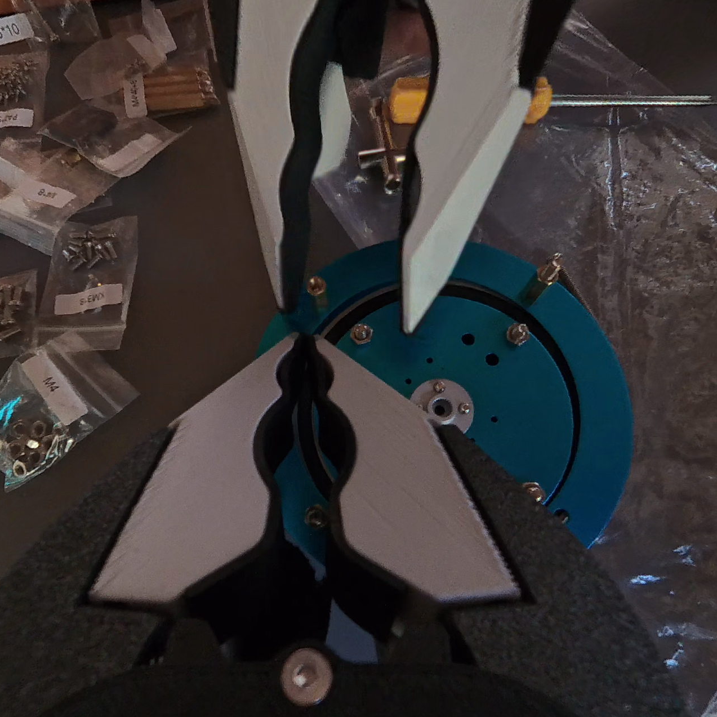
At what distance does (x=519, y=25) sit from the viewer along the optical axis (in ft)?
0.35

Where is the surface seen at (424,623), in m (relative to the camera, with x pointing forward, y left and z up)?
(0.060, -0.008, -0.036)

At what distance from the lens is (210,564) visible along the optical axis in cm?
6.4

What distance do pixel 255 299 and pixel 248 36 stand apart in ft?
0.29

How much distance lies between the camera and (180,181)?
208 millimetres

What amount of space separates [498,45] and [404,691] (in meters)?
0.12

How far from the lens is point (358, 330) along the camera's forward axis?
0.511 feet

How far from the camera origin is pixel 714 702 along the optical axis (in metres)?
0.14

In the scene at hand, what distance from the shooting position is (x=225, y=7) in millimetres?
123

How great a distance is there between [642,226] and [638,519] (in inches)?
4.73

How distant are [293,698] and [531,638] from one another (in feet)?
0.10

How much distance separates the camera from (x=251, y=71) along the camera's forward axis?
0.12 metres

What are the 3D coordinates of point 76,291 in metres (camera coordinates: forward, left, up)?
(0.185, 0.122, 0.028)

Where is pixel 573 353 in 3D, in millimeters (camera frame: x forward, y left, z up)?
(156, -68, 0)

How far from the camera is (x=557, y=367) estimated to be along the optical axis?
0.15m

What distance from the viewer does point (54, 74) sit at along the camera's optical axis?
0.749 feet
